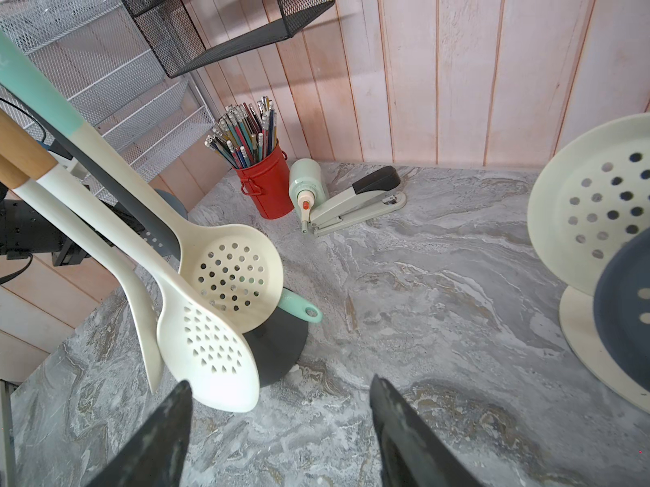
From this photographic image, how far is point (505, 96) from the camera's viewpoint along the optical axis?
0.408 m

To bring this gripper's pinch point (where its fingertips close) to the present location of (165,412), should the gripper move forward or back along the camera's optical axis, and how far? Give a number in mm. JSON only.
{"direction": "back", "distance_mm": 23}

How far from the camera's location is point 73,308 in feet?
1.823

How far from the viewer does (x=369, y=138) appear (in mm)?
555

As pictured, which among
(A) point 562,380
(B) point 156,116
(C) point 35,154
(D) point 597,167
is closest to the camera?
(C) point 35,154

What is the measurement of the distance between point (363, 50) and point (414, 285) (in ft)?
1.168

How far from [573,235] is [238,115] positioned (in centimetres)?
42.6

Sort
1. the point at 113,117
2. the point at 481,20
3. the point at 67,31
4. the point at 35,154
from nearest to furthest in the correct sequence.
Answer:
the point at 35,154 < the point at 481,20 < the point at 67,31 < the point at 113,117

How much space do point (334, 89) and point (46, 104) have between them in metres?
0.471

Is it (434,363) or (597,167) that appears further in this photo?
(434,363)

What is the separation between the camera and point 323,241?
1.491 ft

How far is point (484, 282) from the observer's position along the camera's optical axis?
339 mm

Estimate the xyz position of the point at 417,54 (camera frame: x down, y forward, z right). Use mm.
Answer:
(-260, 423, 132)

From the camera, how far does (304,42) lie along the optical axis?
491mm

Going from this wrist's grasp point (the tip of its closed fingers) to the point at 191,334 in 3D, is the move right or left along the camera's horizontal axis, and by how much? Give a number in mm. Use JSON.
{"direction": "left", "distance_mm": 111}

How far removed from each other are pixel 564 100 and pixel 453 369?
33.9 centimetres

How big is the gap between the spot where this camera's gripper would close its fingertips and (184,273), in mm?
188

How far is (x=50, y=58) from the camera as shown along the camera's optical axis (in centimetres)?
41.1

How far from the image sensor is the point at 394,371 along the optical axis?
0.303 meters

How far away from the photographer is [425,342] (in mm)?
313

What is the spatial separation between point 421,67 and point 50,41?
2.039ft

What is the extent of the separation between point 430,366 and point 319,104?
48.1 cm

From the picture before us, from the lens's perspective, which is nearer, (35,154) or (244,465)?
(35,154)

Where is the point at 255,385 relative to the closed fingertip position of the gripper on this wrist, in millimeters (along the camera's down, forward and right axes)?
(60, 126, -45)

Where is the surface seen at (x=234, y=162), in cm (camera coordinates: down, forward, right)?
(-13.6, 46.8, -16.5)

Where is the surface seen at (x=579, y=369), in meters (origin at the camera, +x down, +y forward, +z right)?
(0.100, 0.268, 0.212)
